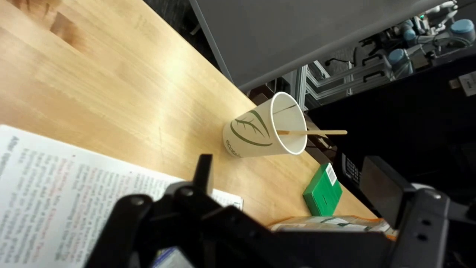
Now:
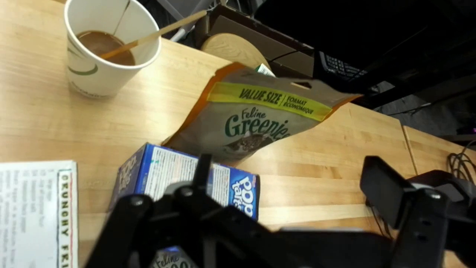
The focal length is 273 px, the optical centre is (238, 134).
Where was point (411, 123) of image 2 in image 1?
hidden
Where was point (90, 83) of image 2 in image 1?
[248, 150]
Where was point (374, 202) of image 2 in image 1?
on the gripper
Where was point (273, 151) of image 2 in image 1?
hidden
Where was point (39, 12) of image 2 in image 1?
[217, 83]
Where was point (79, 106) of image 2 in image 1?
[223, 158]
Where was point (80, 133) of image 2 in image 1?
[220, 179]
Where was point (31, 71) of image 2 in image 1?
[205, 123]
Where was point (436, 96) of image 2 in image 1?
hidden
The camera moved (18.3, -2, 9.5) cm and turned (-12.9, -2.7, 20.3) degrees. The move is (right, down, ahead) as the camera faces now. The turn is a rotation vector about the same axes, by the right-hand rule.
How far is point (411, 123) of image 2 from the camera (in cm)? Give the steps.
Same point in image 1: hidden, so can't triangulate
Depth by eye ≈ 319.0 cm
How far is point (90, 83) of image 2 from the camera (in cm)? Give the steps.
Same point in image 1: (248, 150)
Lens distortion: small
With the camera's turn undone = (248, 150) rotated by (12.9, 2.7, -20.3) degrees = (255, 82)
Parallax in x = 255 − 90 = 165 px
Pixels from centre = 255 − 238 = 17 px
Depth = (focal length × move right − pixels from centre × move ahead) ÷ parallax = (273 × 18.3 − 17 × 9.5) ÷ 165 = (4995.9 − 161.5) ÷ 165 = 4834.4 ÷ 165 = 29.3 cm
